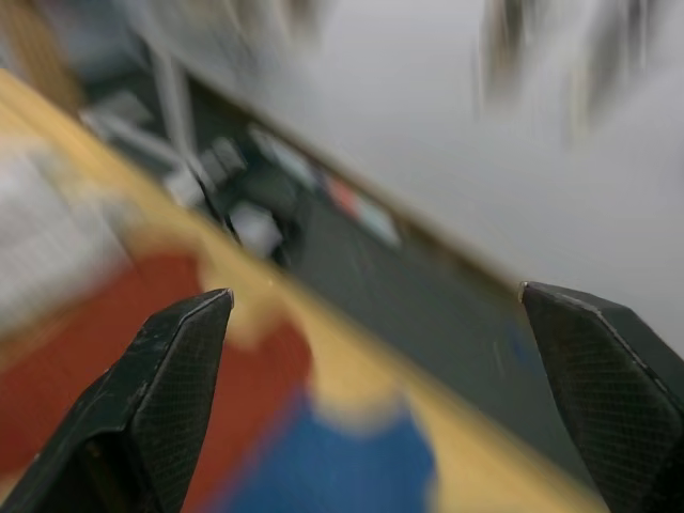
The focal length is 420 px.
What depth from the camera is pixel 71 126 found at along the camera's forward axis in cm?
39.3

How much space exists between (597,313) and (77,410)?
8.9 centimetres

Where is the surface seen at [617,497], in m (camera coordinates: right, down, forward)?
(0.046, 0.041, 0.069)

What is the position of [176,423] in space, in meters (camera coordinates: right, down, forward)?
(-0.028, 0.029, 0.070)

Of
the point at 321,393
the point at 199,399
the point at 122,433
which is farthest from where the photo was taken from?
the point at 321,393

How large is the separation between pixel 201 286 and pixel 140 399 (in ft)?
0.833

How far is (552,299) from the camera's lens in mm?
92

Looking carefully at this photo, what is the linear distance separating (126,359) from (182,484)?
0.081 feet

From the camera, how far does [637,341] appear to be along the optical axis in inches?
2.69

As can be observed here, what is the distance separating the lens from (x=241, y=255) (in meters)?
0.330

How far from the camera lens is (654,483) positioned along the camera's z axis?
0.062 m

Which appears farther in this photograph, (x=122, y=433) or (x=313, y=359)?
(x=313, y=359)

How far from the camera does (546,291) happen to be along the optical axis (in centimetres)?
9.5

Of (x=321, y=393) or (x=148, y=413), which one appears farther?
(x=321, y=393)

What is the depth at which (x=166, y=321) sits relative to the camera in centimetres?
7.7

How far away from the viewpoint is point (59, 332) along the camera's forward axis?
0.878ft

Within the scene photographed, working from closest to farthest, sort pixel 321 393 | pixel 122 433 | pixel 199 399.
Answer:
pixel 122 433
pixel 199 399
pixel 321 393

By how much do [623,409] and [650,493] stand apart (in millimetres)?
12

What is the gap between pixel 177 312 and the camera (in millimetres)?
80

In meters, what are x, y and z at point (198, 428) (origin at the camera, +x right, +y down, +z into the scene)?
(-0.028, 0.034, 0.081)

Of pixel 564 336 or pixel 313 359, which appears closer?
pixel 564 336

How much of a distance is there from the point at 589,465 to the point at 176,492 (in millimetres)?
76
